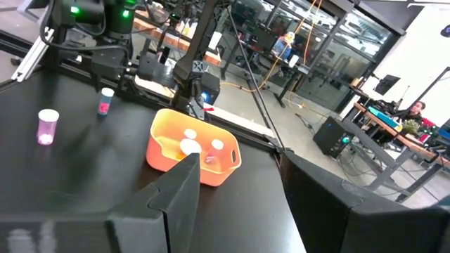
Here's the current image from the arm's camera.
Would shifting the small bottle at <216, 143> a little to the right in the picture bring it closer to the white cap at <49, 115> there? no
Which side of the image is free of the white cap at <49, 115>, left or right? right
